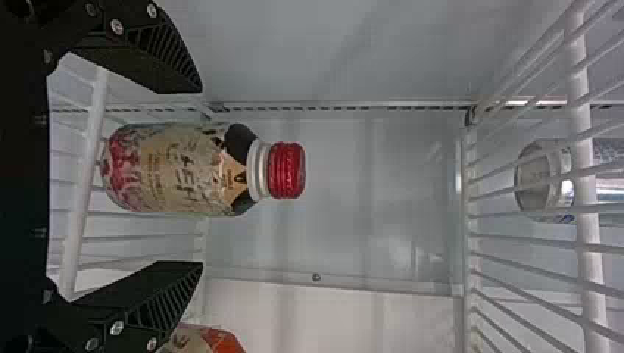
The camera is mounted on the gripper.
Between the red cap located at x=287, y=155 and the bottle located at x=189, y=168, the one that would be longer end to end is the bottle.
Side to side, the width of the bottle located at x=189, y=168 is about 5.7 cm.
The red cap located at x=287, y=155 has a depth from the camera of 20.4 cm.
From the red cap located at x=287, y=155 to the bottle located at x=189, y=168 it is 6.1 cm.
The real width of the red cap located at x=287, y=155 is roughly 2.5 cm.
